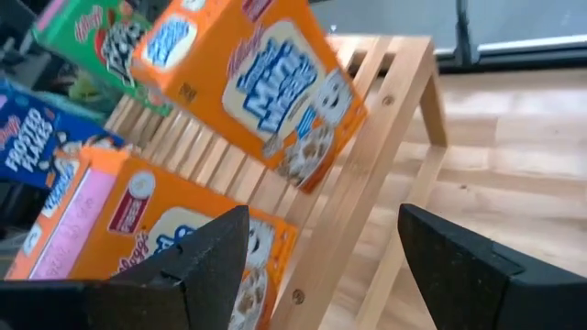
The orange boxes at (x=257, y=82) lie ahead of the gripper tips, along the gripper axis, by 1.7 inches.
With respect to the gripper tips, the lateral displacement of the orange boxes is 1.2 inches to the left.
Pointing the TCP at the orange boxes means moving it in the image up.
